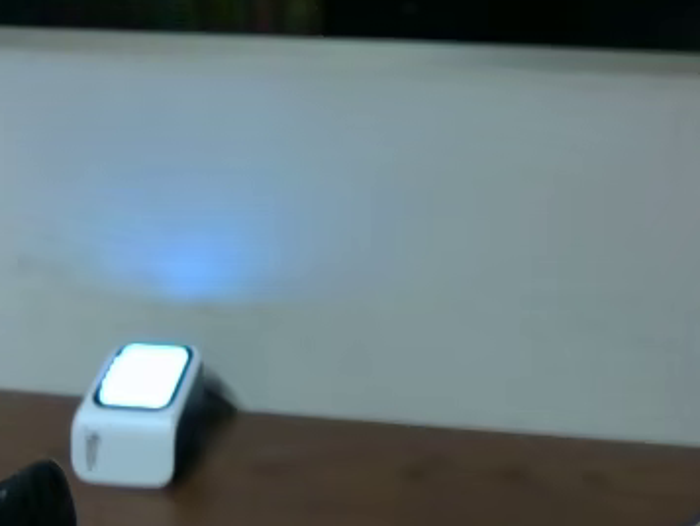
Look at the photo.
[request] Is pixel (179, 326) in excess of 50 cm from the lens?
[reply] yes
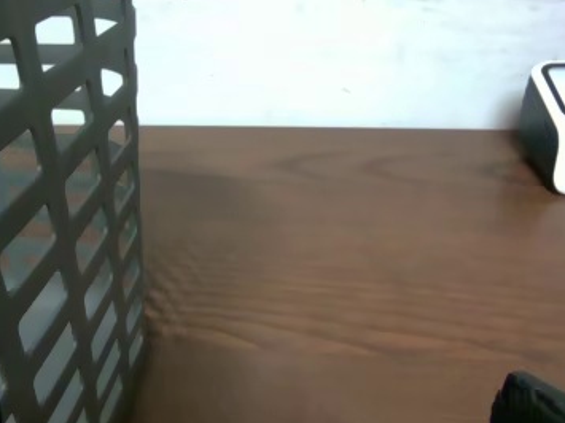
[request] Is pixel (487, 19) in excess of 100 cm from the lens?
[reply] no
